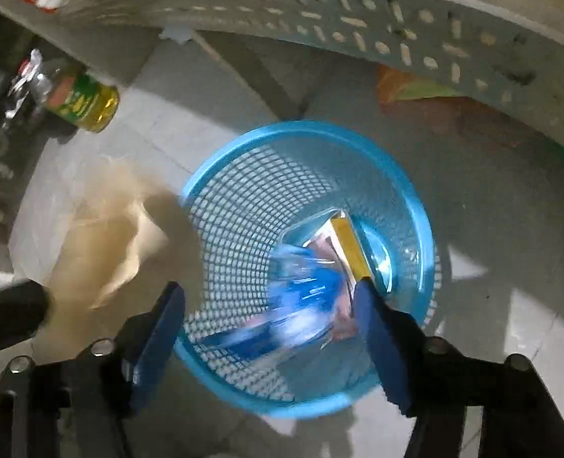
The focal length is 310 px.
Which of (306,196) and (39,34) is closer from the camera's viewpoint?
(306,196)

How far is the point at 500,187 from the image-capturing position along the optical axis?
350 millimetres

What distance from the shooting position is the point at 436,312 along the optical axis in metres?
0.365

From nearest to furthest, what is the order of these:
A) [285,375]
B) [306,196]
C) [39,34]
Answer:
[285,375], [306,196], [39,34]

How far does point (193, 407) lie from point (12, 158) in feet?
4.483

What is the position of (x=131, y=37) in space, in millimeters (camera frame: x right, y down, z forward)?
(-444, -565, 714)

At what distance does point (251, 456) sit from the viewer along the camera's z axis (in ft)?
1.390

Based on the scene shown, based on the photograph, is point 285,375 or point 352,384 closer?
point 352,384

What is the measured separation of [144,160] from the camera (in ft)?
2.232

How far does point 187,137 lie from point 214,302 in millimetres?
431

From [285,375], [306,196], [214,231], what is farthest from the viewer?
[306,196]

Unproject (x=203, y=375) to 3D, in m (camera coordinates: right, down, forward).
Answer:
(-0.065, 0.126, 0.239)

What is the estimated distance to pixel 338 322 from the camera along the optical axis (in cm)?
36.6

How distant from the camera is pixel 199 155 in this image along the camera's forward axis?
1.962 feet

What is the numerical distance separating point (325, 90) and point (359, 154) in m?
0.318

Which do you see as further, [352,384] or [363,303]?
[352,384]

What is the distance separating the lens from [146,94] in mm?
748

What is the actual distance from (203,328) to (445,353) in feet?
0.847

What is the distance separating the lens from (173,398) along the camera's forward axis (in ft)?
1.665

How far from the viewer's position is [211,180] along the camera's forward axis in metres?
0.302

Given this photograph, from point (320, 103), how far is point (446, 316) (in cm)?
38.9

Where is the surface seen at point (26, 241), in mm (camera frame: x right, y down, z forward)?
(-1055, 71, 972)

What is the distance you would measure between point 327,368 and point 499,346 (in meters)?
0.244
